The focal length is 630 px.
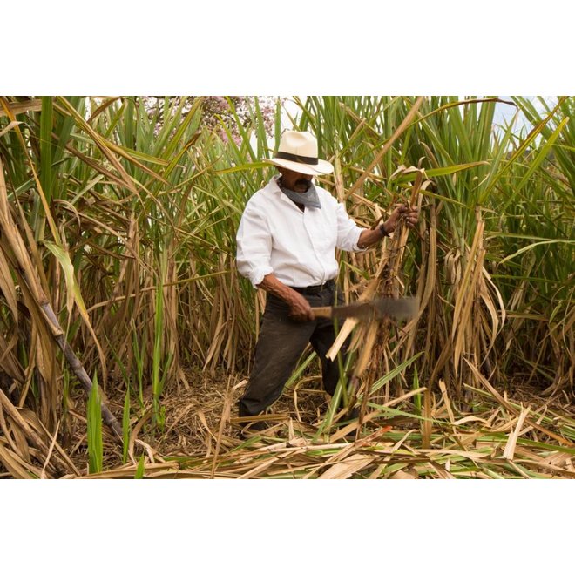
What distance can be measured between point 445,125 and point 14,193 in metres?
1.77

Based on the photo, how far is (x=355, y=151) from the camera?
3008 mm

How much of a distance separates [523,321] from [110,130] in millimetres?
2151

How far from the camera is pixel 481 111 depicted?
2.73m

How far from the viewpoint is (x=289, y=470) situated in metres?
1.86

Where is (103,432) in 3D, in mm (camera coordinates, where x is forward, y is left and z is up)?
(2322, 677, -533)

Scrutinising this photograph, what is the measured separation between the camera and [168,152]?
97.9 inches

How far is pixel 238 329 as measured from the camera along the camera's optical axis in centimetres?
341

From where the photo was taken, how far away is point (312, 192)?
2539 millimetres

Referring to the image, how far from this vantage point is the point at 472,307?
8.79 feet

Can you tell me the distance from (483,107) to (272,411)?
5.44 feet

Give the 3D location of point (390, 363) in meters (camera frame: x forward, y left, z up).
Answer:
(2.95, -0.48, -0.36)

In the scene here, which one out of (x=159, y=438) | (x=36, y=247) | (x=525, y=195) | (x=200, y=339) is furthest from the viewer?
(x=200, y=339)

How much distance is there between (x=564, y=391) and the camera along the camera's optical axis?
287 cm

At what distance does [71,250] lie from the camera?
2143mm

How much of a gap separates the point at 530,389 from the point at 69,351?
2.21 metres

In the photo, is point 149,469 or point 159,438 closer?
point 149,469

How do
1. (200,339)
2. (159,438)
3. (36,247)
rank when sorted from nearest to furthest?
(36,247)
(159,438)
(200,339)

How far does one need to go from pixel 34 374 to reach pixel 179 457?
538 millimetres

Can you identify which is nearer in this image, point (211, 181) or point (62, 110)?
point (62, 110)

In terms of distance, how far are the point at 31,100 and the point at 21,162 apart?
21 cm

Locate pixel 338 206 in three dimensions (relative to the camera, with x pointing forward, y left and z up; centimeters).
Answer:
(268, -22, 35)

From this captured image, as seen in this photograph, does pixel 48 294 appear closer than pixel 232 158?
Yes
